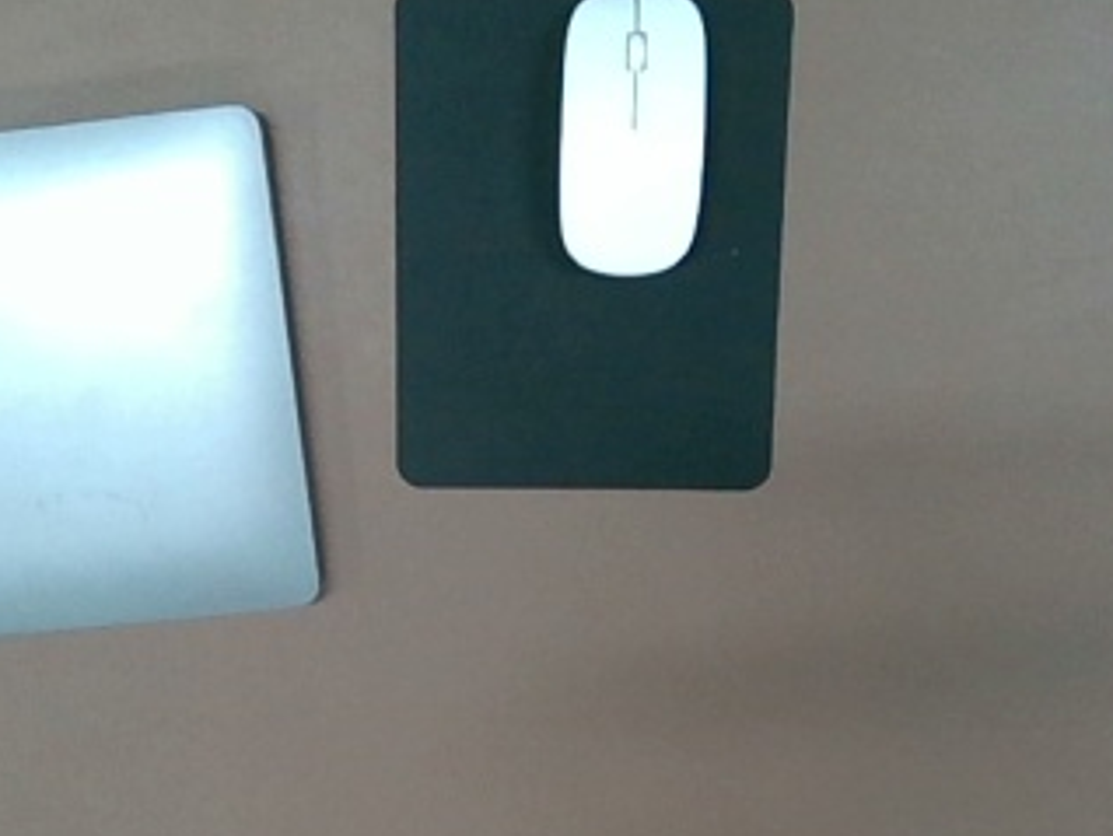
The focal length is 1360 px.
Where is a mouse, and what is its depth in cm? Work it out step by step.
Location: (628, 152)
Endpoints: (561, 131), (701, 131)
Size in the image = 701 - 561 = 140 px
Actual size ≈ 5.7 cm
Distance = focal length · actual size / size in the image = 1360 · 5.7 / 140 = 55.4 cm
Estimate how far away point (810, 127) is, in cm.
57.0
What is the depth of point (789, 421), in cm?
59.8
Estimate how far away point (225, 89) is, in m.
0.566
